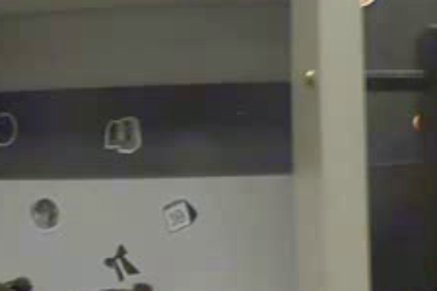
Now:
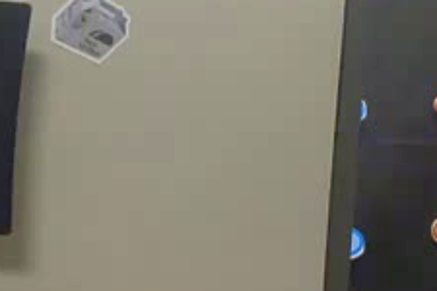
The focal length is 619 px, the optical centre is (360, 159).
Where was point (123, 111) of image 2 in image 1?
moved
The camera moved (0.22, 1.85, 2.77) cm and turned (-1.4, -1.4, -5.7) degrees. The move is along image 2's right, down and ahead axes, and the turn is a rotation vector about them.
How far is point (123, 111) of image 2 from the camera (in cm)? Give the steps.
Same point in image 1: it moved, so can't triangulate
Depth by eye ≈ 36.7 cm
